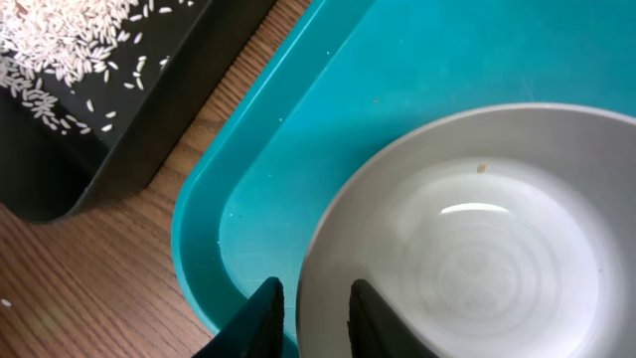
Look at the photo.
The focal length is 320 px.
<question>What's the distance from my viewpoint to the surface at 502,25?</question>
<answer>Roughly 0.129 metres from the viewpoint.</answer>
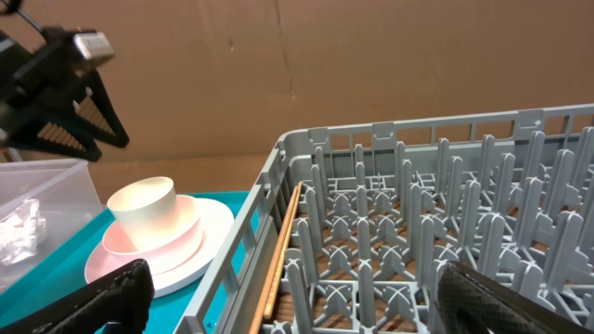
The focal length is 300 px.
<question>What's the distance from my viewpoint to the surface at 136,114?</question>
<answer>Roughly 0.685 metres from the viewpoint.</answer>
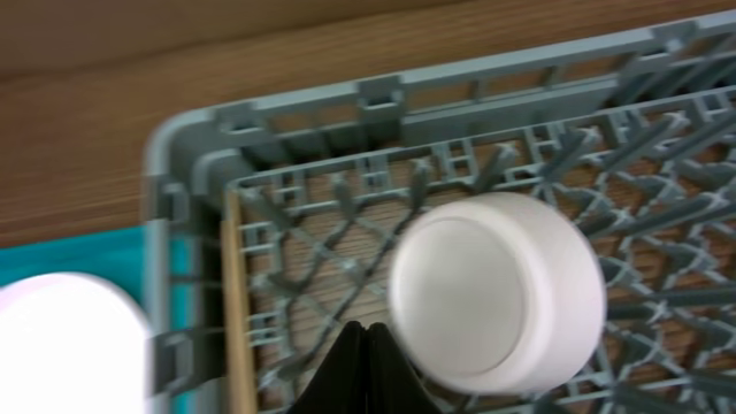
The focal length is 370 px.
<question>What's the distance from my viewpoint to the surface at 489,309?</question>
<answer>Roughly 0.194 metres from the viewpoint.</answer>
